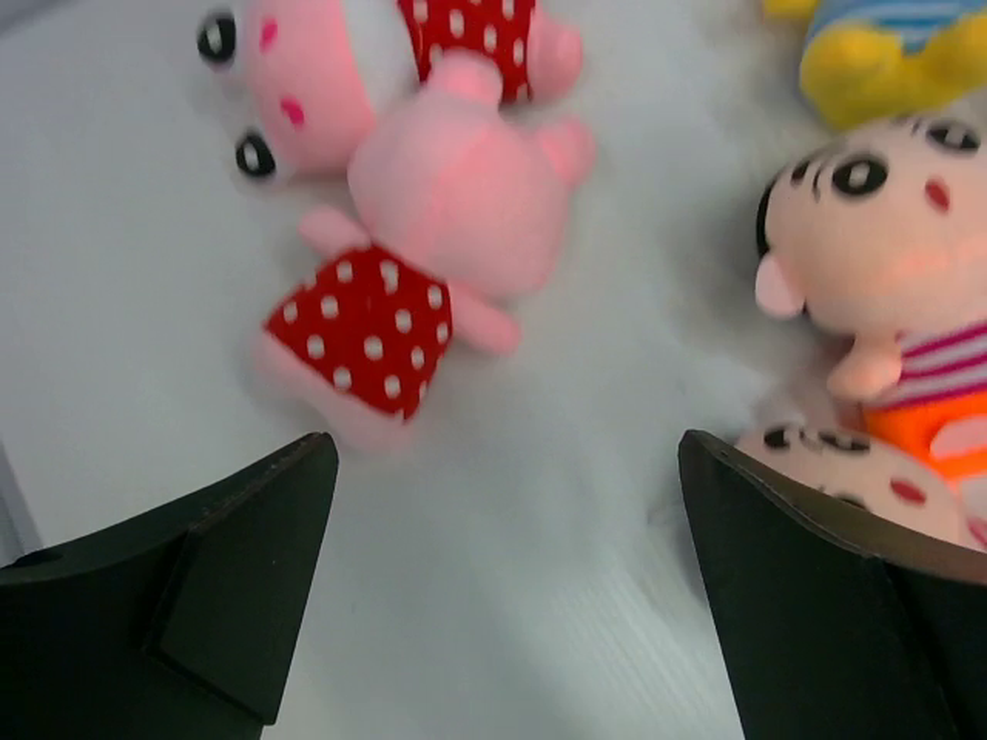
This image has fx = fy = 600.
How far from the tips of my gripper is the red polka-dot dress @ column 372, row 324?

14.4 cm

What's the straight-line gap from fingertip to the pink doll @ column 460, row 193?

15.7 cm

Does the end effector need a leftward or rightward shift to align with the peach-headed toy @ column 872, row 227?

right

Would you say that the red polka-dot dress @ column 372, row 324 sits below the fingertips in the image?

no

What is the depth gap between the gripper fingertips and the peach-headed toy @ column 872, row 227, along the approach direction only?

13.1 cm

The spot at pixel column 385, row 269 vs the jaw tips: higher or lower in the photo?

higher

